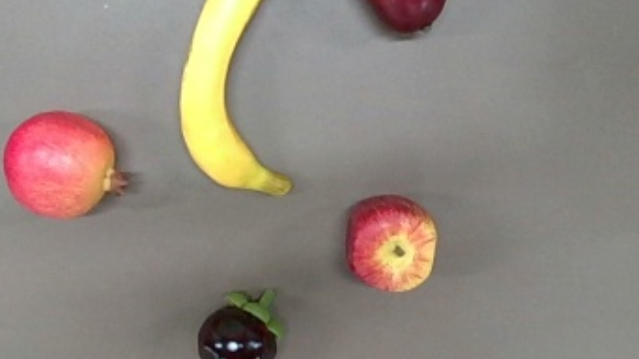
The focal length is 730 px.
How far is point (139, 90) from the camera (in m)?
0.547
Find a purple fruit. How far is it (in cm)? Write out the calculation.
Position in the image: (240, 339)
Edges: (200, 334), (281, 334)
Apparent size = 281 - 200 = 81 px
Real size ≈ 6.2 cm
Depth = focal length * real size / apparent size = 730 * 6.2 / 81 = 55.9 cm
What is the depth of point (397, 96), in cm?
54.9
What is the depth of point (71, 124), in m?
0.507
